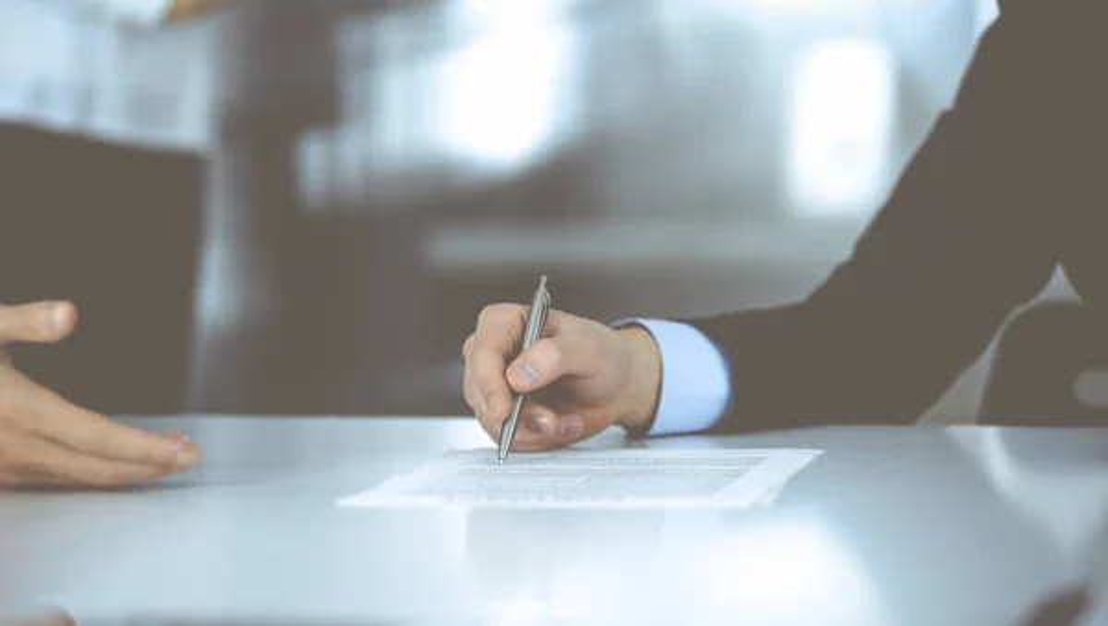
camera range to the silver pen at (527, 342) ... 4 ft
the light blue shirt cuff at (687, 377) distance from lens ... 5 ft
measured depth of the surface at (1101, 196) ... 5 ft
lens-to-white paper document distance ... 4 ft
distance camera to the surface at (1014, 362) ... 6 ft
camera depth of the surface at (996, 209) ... 5 ft
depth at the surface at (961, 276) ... 5 ft
